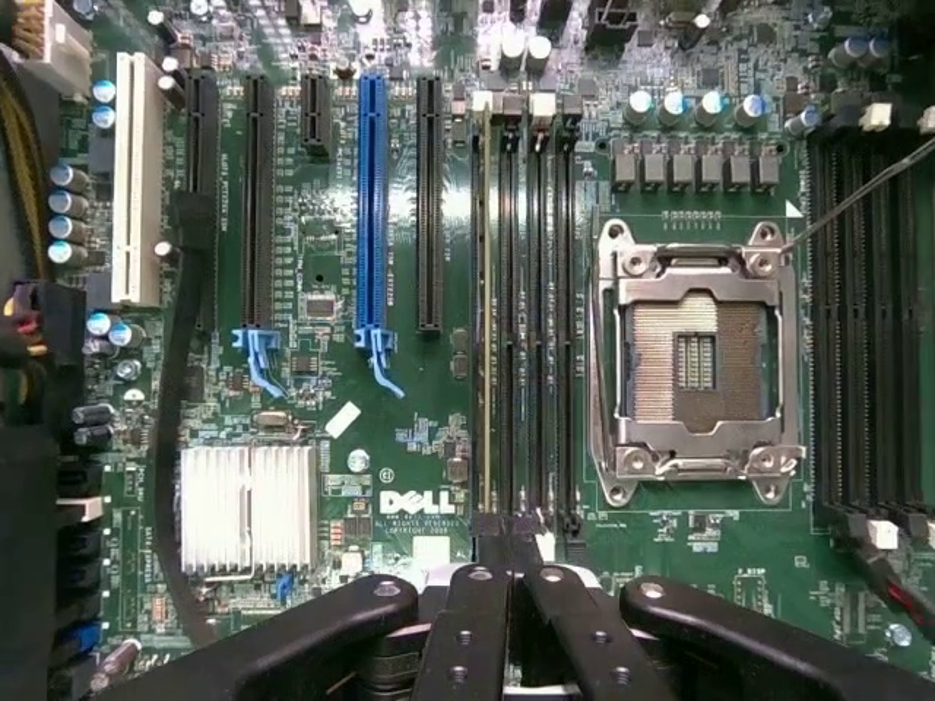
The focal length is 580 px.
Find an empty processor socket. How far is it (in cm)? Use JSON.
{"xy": [700, 358], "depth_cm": 20.7}
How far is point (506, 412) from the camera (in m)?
0.20
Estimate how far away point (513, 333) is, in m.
0.21
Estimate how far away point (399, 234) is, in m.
0.21
